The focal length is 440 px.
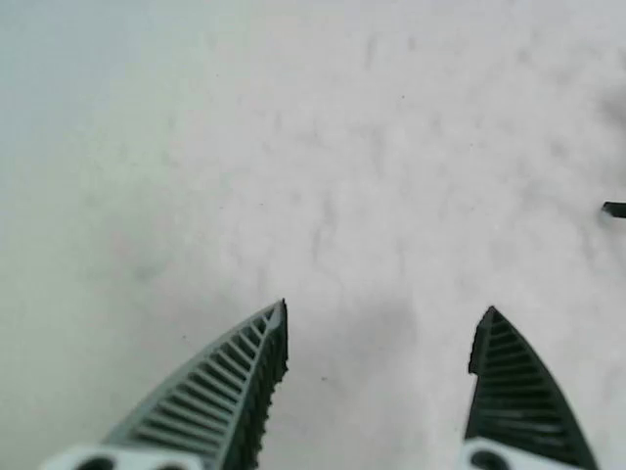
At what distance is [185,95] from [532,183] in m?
0.143

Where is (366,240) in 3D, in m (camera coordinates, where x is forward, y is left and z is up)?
(0.157, -0.022, -0.004)

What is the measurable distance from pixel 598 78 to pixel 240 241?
140 mm

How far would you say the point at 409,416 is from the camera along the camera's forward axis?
0.454 ft

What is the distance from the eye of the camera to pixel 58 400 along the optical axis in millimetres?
165

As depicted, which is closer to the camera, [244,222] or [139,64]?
[244,222]

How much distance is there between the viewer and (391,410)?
0.140 meters

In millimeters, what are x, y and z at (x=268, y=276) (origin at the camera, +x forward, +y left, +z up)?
(160, 13, -17)

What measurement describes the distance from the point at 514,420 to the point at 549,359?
5.6 centimetres

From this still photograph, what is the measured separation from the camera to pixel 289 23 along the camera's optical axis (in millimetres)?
194

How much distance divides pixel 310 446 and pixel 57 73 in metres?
0.203

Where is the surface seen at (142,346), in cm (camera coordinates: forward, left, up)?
(16.4, 5.9, -4.3)

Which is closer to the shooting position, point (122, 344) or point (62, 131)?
point (122, 344)

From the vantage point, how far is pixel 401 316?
0.482ft

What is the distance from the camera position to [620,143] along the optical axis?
148 mm

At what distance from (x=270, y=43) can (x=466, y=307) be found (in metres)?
0.134

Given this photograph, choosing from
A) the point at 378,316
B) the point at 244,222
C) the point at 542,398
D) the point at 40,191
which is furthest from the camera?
the point at 40,191

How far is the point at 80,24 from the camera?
0.738ft

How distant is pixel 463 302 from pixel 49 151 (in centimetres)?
18.5

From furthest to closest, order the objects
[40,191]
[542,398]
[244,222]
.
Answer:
1. [40,191]
2. [244,222]
3. [542,398]

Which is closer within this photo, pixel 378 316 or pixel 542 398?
pixel 542 398

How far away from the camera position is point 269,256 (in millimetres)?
162

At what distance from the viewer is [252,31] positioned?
197 millimetres
